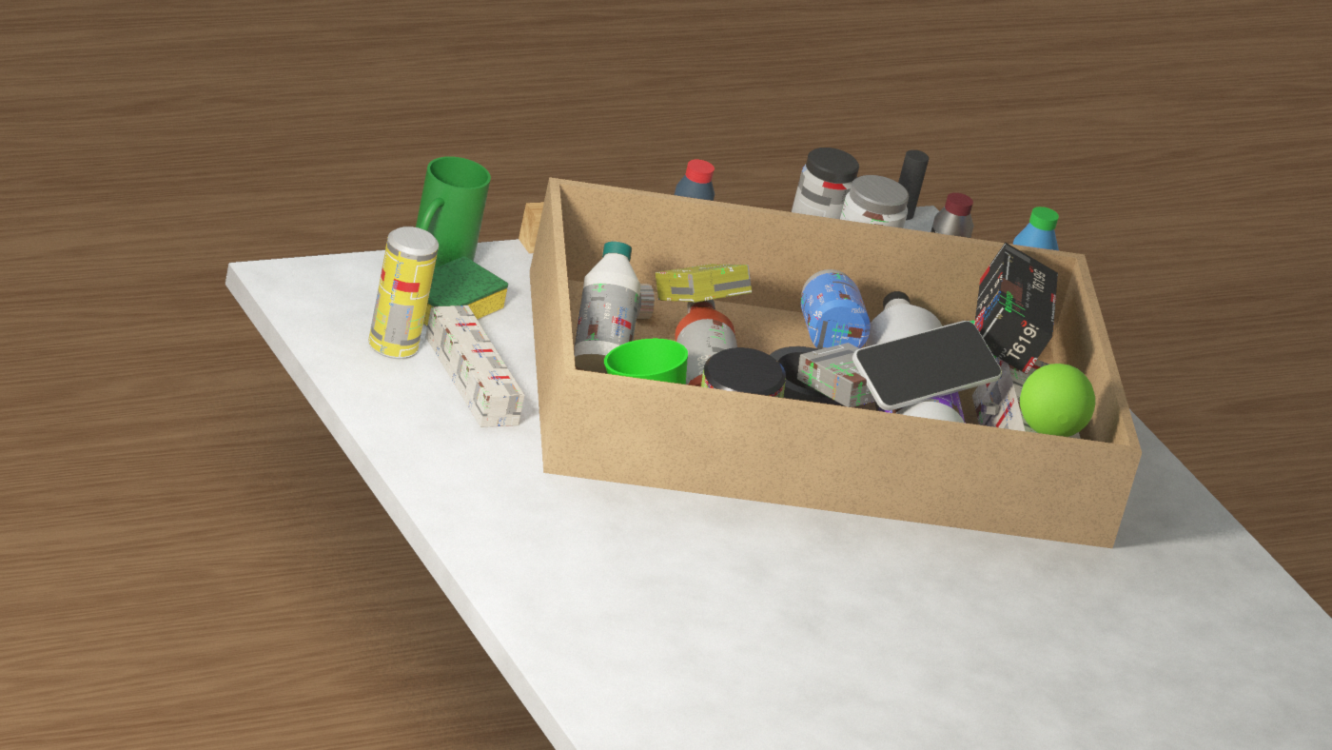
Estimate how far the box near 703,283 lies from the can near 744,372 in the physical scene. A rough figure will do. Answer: 17 cm.
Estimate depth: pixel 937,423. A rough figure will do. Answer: 427 cm.
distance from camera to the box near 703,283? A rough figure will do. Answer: 444 cm.
